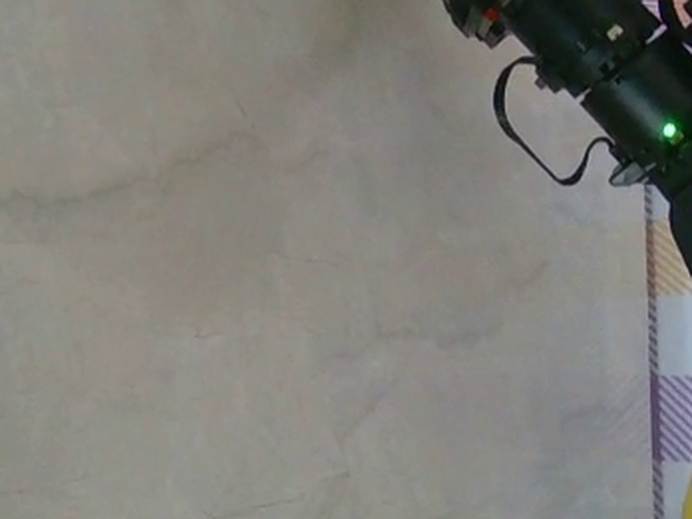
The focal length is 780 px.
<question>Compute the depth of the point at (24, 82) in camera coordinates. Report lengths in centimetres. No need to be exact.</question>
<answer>Measured from the camera, the point at (24, 82) is 29 centimetres away.</answer>
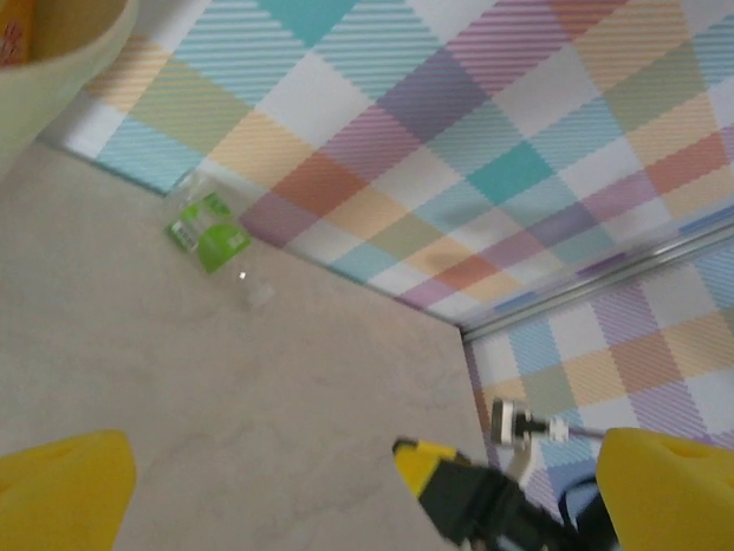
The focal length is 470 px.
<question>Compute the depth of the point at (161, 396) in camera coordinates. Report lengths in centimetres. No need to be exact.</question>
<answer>Measured from the camera, the point at (161, 396) is 44 centimetres away.</answer>
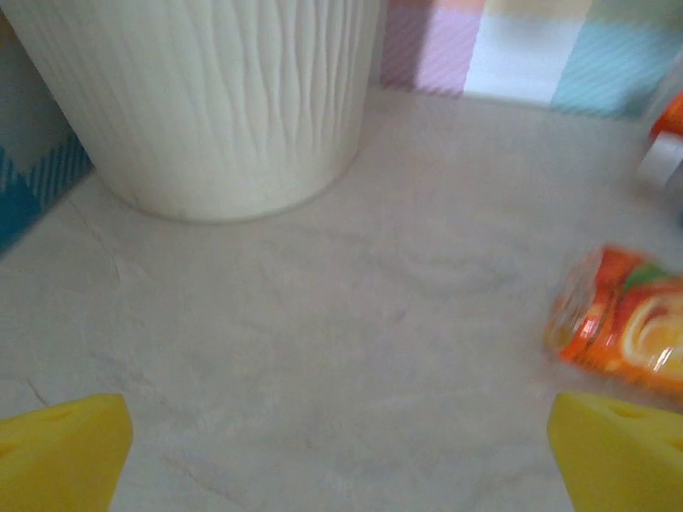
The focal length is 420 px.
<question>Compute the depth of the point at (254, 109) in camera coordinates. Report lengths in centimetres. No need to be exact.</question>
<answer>Measured from the camera, the point at (254, 109) is 24 centimetres away.</answer>
